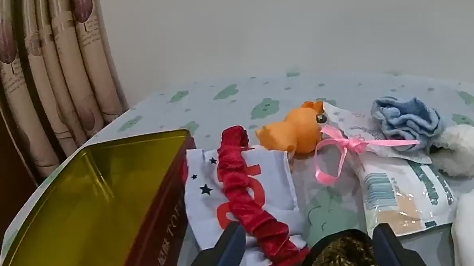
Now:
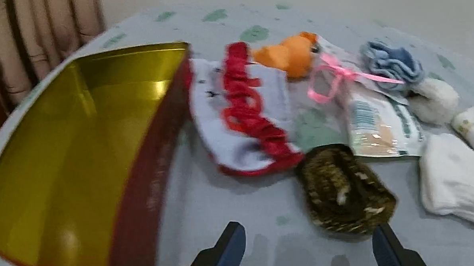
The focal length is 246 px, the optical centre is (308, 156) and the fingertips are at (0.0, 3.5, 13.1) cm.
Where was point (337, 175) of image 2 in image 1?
out of view
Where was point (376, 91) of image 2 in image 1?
[392, 156]
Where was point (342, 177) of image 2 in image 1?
out of view
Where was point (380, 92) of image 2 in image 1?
[397, 156]
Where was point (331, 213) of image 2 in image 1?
out of view
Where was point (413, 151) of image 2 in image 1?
[443, 219]
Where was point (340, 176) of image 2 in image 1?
out of view
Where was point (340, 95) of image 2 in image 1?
[355, 168]
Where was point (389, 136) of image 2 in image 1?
[411, 208]
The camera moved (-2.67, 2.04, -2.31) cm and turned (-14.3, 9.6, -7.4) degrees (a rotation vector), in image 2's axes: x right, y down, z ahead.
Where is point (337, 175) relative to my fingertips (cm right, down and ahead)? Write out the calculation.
Same point in image 1: out of view, so can't triangulate
Depth ≈ 17.2 cm
Right of the camera = (x − centre x) × depth ÷ focal length = (337 − 308) × 17.2 ÷ 246 = 2.0 cm
Down from the camera = (y − centre y) × depth ÷ focal length = (175 − 156) × 17.2 ÷ 246 = 1.3 cm
From the fingertips = (right, down, depth) − fingertips = (2.0, 1.3, 17.2) − (0.0, 3.5, 13.1) = (2.0, -2.2, 4.1) cm
Would closing now pinch that exact spot? no
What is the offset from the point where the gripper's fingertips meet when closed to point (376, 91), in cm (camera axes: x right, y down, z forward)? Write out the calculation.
Same point in image 1: (392, 156)
Lens distortion: small
Without the rotation = (392, 156) rotated by (14.3, -9.6, 7.4) degrees = (353, 103)
Disparity in x = 353 − 376 = -23 px
Pixels from centre = 353 − 308 = 45 px
Depth = (focal length × move right − pixels from centre × move ahead) ÷ disparity = (246 × (-2.67) − 45 × (-2.31)) ÷ (-23) = (-656.82 − (-103.95)) ÷ (-23) = -552.87 ÷ (-23) = 24.0 cm
Right of the camera ≈ 7.0 cm
Down from the camera ≈ -6.7 cm
From the fingertips = (right, down, depth) − fingertips = (7.0, -6.7, 24.0) − (0.0, 3.5, 13.1) = (7.0, -10.2, 10.9) cm
Would closing now pinch that exact spot? no
